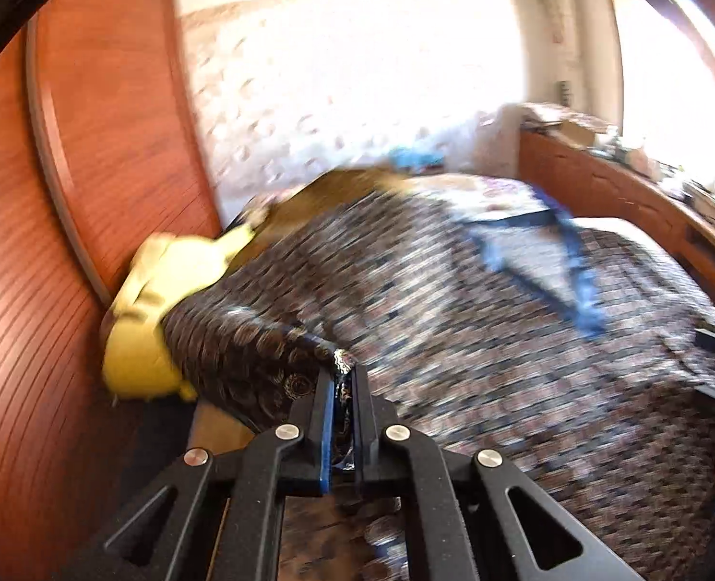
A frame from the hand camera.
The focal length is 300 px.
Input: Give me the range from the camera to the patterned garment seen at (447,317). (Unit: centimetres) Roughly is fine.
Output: 24 cm
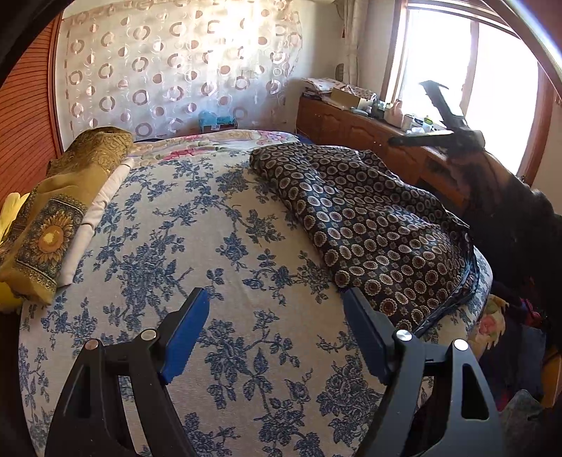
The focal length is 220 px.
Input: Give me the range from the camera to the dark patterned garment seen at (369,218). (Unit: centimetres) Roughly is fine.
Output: 26 cm
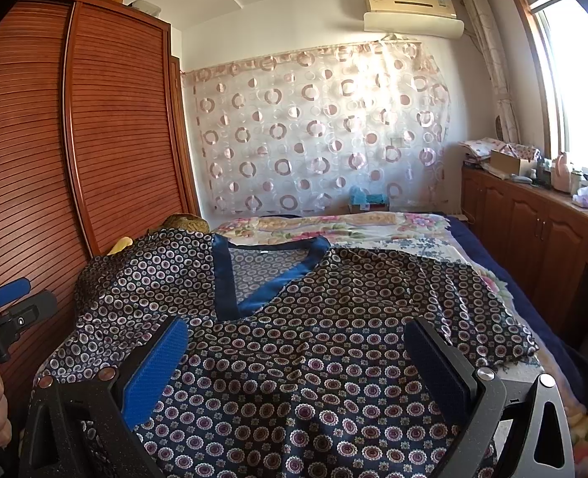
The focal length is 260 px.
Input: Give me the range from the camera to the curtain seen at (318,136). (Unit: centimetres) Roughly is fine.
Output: 204 cm
